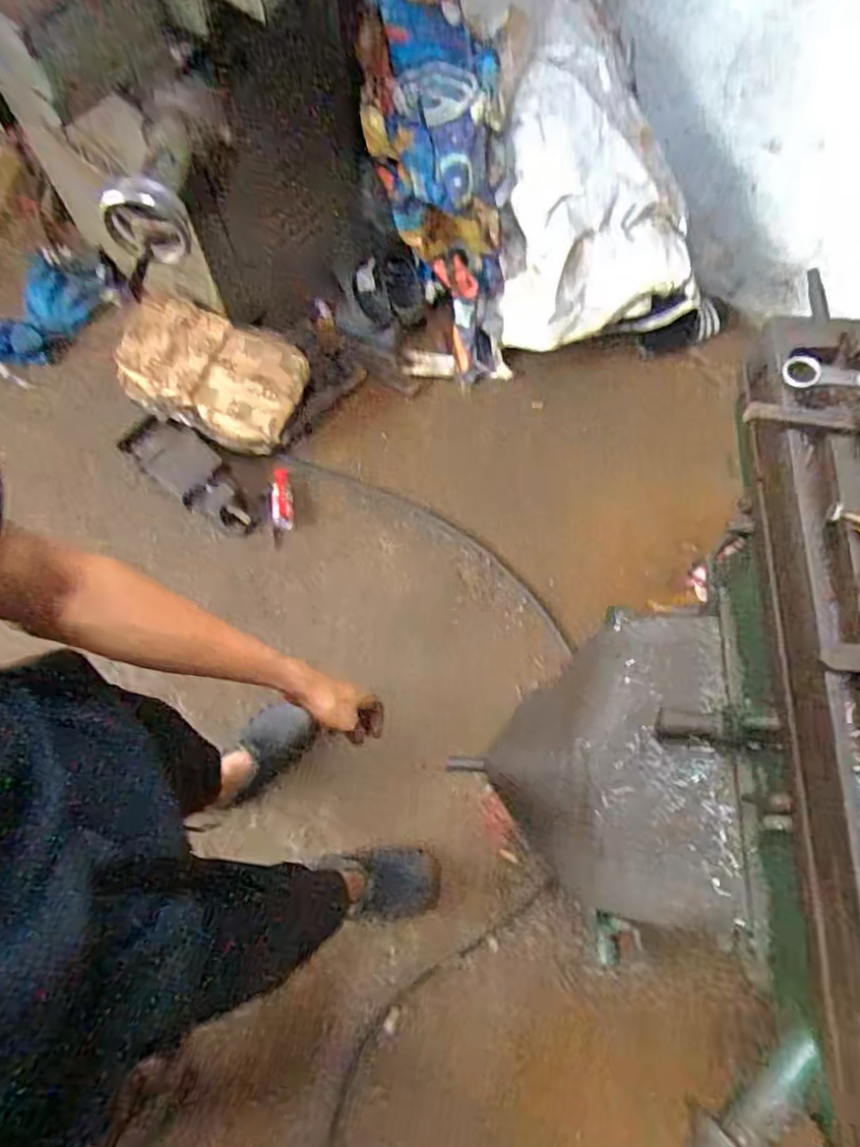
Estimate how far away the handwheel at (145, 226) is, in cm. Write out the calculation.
Opposite edges: (102, 219), (190, 219)
True size: about 14.1 cm
Size in pixels = 190 - 102 = 88 px
Focal length: about 660 px
Depth = focal length * true size / size in pixels = 660 * 14.1 / 88 = 105.8 cm
